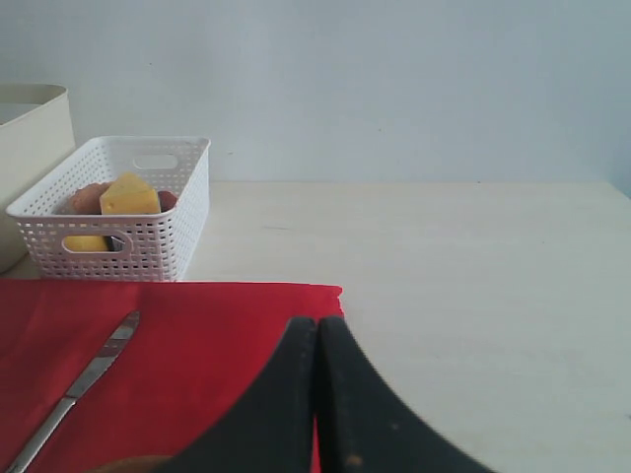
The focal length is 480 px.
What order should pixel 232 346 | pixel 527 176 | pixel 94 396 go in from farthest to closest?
pixel 527 176, pixel 232 346, pixel 94 396

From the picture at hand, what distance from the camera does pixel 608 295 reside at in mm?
477

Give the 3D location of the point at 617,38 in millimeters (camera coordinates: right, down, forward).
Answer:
(373, -219, 600)

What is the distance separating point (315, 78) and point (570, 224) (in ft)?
1.206

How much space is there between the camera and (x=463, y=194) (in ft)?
2.222

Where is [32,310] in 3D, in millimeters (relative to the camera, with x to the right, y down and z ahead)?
(-245, 82, 427)

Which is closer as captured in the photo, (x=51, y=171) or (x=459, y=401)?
(x=459, y=401)

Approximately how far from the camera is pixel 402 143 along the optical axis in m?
0.678

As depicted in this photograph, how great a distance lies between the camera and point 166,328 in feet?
1.353

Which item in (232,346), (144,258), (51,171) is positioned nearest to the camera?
(232,346)

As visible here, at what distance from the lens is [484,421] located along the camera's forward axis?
0.347 meters

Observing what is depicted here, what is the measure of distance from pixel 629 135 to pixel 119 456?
27.85 inches

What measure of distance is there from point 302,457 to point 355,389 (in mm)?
22

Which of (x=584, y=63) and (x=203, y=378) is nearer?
(x=203, y=378)

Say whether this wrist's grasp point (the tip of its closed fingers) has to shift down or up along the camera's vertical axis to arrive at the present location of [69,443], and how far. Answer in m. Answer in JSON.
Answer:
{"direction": "down", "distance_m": 0.113}

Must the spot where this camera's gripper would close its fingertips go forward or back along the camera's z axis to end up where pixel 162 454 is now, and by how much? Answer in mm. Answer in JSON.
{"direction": "forward", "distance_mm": 189}

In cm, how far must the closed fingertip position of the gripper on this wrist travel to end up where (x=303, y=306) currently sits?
30.9

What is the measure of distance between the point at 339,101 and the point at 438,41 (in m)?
0.142

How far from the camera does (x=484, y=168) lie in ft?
2.290

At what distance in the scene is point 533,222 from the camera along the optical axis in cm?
60.7

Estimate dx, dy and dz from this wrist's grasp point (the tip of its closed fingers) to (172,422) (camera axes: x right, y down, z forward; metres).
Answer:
(-0.097, 0.105, 0.211)

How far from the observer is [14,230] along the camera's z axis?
0.479 metres

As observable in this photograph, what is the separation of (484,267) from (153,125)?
0.466 metres

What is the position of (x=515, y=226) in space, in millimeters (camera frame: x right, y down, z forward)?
(247, 11, 599)

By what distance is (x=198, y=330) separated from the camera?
410mm

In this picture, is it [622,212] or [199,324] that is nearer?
[199,324]

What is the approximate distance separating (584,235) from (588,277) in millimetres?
96
